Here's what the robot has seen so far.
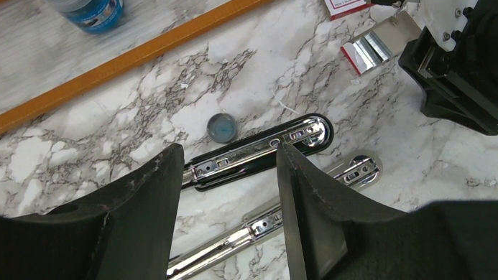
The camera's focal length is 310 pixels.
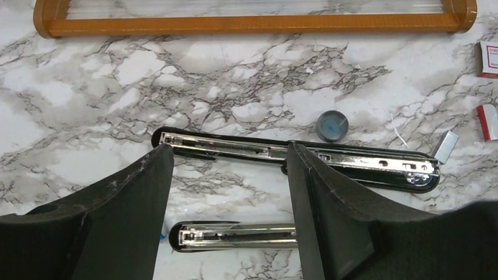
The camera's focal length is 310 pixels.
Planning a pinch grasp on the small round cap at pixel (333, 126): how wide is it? 3.4 centimetres.
